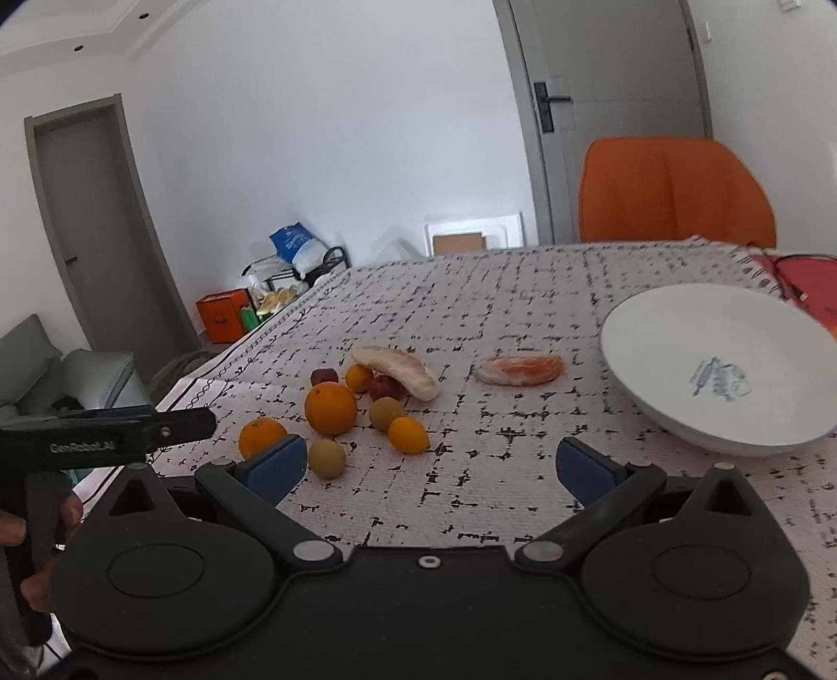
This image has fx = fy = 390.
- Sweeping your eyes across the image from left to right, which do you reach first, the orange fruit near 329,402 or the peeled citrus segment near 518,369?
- The orange fruit
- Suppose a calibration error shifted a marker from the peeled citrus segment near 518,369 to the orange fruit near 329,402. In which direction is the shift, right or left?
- Left
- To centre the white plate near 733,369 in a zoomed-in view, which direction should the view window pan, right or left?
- Right
